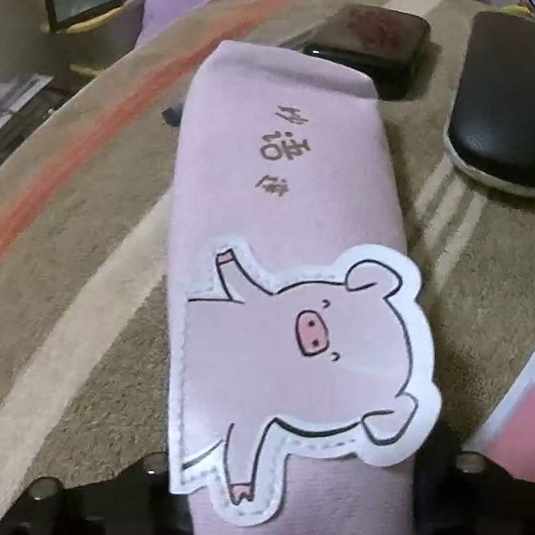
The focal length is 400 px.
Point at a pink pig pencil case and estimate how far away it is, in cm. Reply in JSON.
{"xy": [283, 248], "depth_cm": 10.2}
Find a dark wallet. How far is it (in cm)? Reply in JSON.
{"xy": [374, 40], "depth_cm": 18.8}
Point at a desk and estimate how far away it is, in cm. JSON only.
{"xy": [76, 248], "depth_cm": 16.1}
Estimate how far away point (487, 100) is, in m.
0.148
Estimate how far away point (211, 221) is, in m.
0.104
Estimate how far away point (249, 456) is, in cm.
7.4
